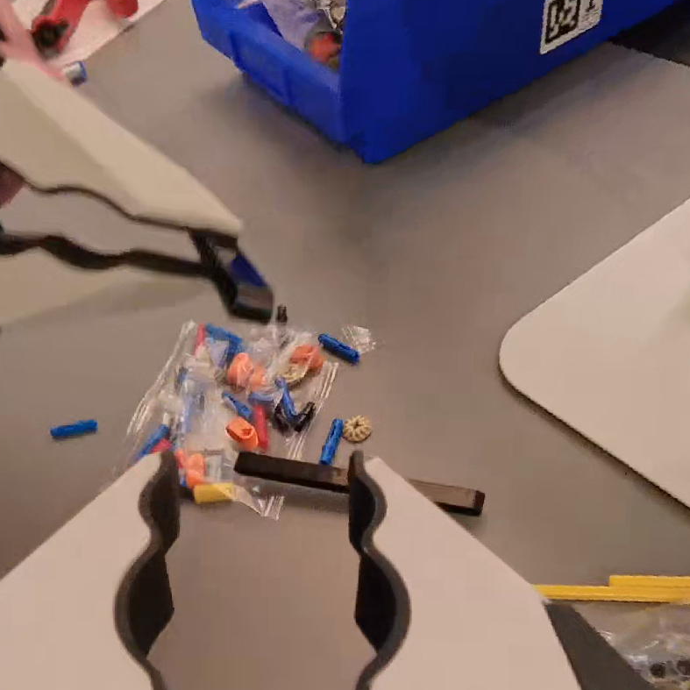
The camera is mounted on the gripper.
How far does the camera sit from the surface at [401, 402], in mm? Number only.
321

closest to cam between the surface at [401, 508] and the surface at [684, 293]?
surface at [401, 508]

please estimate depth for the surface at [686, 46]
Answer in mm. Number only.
483

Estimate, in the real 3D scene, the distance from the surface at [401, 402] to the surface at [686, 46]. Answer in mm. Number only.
294

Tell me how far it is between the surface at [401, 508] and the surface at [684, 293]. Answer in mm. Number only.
264

